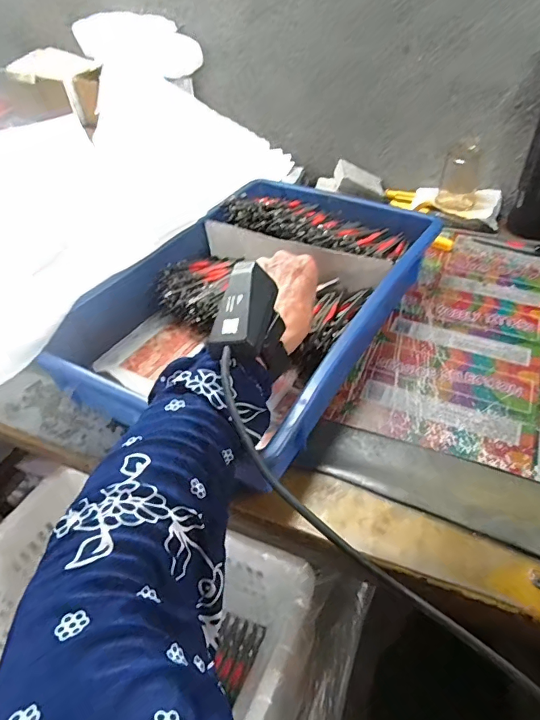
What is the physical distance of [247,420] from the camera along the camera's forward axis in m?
0.302

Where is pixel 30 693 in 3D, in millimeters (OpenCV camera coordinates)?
(-87, 121, 161)

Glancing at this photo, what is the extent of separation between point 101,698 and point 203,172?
0.622 meters

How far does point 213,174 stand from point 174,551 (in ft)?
1.817

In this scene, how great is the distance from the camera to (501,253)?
2.102 feet

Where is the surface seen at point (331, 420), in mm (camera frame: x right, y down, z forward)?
(62, 60, 434)

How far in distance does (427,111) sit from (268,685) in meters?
0.769

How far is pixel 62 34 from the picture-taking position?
33.70 inches

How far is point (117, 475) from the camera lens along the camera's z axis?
24.0cm

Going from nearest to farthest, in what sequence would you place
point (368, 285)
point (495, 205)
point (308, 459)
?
point (308, 459) → point (368, 285) → point (495, 205)

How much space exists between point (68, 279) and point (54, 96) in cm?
44.0

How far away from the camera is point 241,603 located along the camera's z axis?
628mm

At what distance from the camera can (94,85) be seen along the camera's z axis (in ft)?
2.527

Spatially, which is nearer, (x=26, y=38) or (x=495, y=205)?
(x=495, y=205)

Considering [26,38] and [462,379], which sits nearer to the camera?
[462,379]

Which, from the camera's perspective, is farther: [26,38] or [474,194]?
[26,38]

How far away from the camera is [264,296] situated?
1.017 feet

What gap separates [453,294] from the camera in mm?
578

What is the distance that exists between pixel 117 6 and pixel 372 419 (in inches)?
31.67

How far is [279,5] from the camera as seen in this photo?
26.98 inches

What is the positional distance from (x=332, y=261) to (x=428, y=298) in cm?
14.6

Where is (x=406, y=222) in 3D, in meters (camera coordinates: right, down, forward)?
(0.183, -0.183, 0.598)

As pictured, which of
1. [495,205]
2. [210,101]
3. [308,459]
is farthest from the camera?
[210,101]
